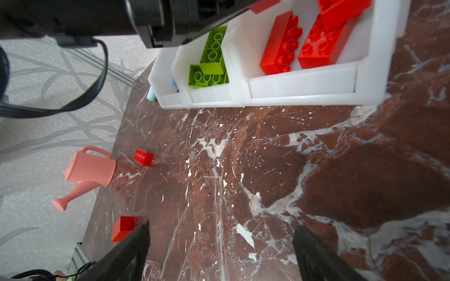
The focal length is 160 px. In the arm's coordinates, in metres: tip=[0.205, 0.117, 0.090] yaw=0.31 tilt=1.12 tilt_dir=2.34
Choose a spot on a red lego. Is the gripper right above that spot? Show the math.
Red lego: at (324, 44)
Where the gripper would land: (278, 229)
Gap right in the image: about 0.084 m
Gap up in the image: about 0.146 m
Image right, in the arm's axes = (cos(yaw), sin(yaw)) = (cos(0.31), sin(0.31)) = (0.952, 0.305)
Image up, in the arm's axes = (-sin(yaw), cos(yaw)) = (-0.305, 0.952)
Move = gap right * image right + gap up * image up = 0.084 * (0.952, 0.305) + 0.146 * (-0.305, 0.952) = (0.035, 0.165) m
Goal = tip + move = (0.205, 0.117) + (0.035, 0.165) = (0.240, 0.282) m
Length of the move = sqrt(0.035^2 + 0.165^2) = 0.169 m
Lined up (within 0.02 m)? 0.169 >= 0.02, so no
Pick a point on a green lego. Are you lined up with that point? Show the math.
Green lego: at (211, 61)
Where the gripper would land: (278, 229)
Gap right in the image: about -0.031 m
Gap up in the image: about 0.192 m
Image right, in the arm's axes = (cos(yaw), sin(yaw)) = (cos(0.31), sin(0.31)) = (0.952, 0.305)
Image up, in the arm's axes = (-sin(yaw), cos(yaw)) = (-0.305, 0.952)
Move = gap right * image right + gap up * image up = -0.031 * (0.952, 0.305) + 0.192 * (-0.305, 0.952) = (-0.088, 0.173) m
Goal = tip + move = (0.205, 0.117) + (-0.088, 0.173) = (0.117, 0.290) m
Length of the move = sqrt((-0.088)^2 + 0.173^2) = 0.194 m
Lined up (within 0.02 m)? 0.194 >= 0.02, so no
